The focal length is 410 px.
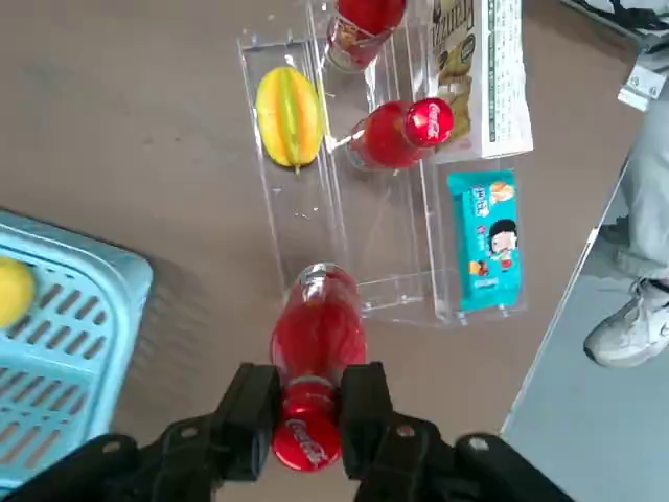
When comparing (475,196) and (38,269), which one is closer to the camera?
(475,196)

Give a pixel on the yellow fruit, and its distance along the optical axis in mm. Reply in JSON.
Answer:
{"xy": [14, 292], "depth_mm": 429}

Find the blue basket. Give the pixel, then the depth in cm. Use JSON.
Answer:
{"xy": [67, 334], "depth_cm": 48.8}

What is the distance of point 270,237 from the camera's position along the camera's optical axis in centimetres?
50.2

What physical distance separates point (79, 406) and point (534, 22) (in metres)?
0.707

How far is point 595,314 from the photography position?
3.400 ft

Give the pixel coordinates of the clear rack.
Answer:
(388, 225)

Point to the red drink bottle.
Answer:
[319,349]

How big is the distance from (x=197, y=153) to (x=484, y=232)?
0.334 m

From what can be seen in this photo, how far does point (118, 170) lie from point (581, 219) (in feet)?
1.963

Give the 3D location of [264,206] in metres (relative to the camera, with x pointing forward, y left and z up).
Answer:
(0.495, 0.089, 0.060)

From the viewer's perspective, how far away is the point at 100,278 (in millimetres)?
311

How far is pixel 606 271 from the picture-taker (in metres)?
0.858

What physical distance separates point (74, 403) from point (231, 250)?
24.4cm

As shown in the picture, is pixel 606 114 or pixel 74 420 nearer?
pixel 74 420

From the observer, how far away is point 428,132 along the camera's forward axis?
0.244m

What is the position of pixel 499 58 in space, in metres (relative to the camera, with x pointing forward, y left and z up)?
(0.250, -0.101, 0.123)

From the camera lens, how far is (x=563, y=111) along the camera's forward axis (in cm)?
52.4

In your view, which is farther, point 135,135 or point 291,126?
point 135,135

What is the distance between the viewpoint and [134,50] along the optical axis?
17.58 inches

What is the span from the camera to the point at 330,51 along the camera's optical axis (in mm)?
375
